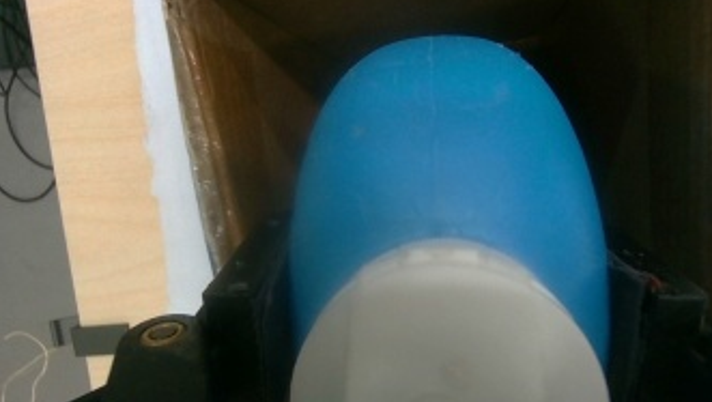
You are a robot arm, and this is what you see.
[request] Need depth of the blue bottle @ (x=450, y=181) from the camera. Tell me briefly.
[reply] The camera sees the blue bottle @ (x=450, y=181) at a depth of 0.072 m.
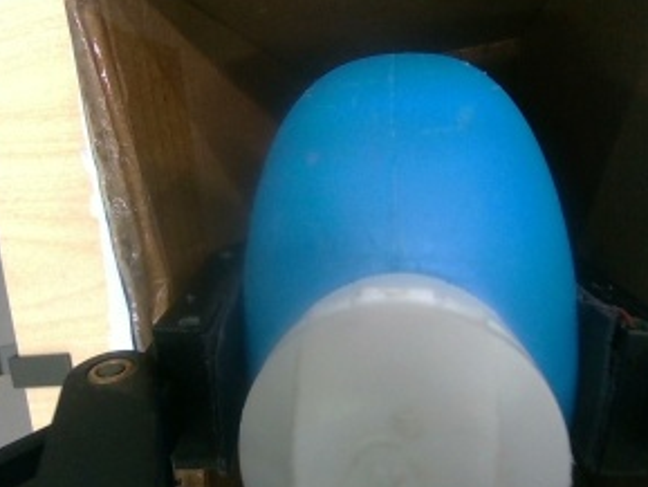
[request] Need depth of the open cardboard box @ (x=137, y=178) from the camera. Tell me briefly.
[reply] The camera sees the open cardboard box @ (x=137, y=178) at a depth of 0.086 m.
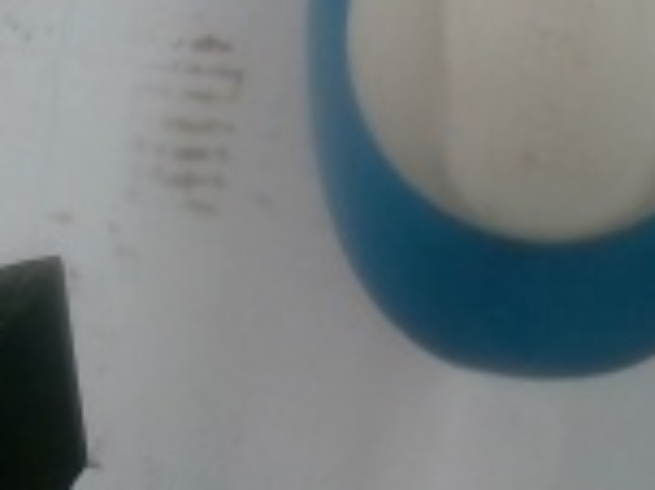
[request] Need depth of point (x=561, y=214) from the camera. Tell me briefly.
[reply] The camera sees point (x=561, y=214) at a depth of 0.073 m.
